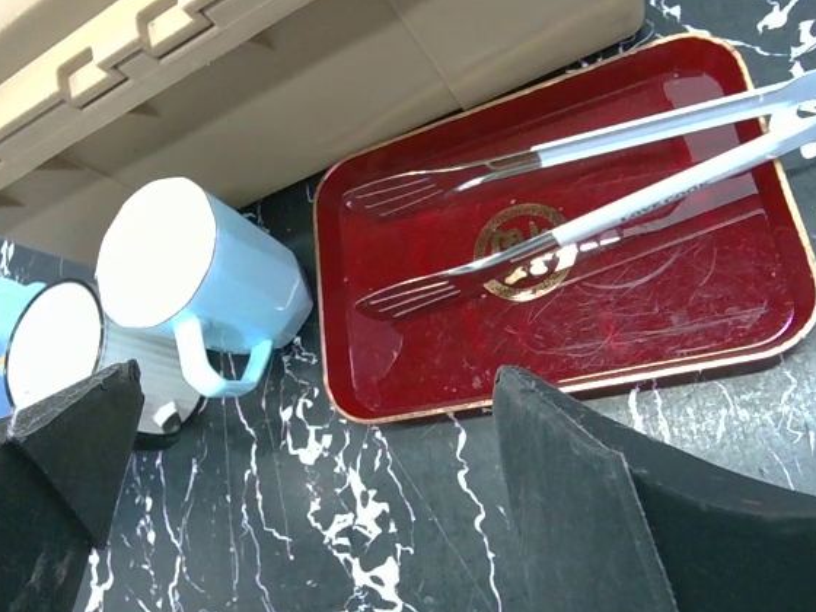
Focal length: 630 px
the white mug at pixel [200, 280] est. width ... 7cm
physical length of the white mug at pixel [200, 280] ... 12cm
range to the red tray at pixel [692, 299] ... 30cm
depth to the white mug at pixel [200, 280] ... 31cm
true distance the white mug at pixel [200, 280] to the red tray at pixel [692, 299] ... 23cm
